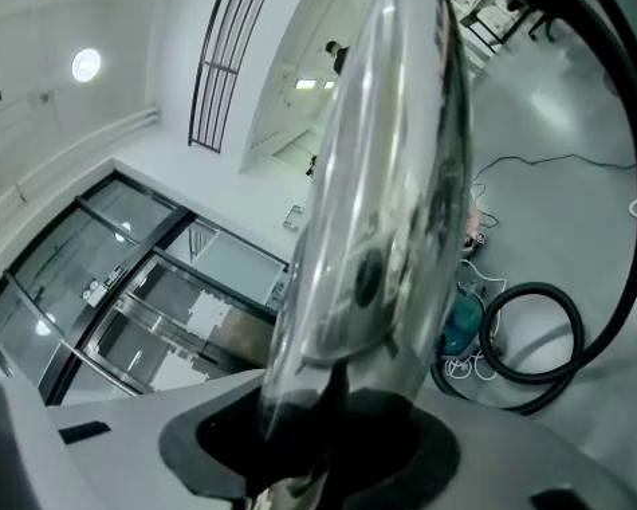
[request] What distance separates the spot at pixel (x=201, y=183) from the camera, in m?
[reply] 3.255 meters
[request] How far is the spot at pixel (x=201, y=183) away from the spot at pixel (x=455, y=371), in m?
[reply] 4.111 meters
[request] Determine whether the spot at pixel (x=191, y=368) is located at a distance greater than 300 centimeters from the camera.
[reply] no
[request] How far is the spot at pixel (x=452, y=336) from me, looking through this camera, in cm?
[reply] 66.5 centimeters
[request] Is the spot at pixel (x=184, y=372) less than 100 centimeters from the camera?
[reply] no
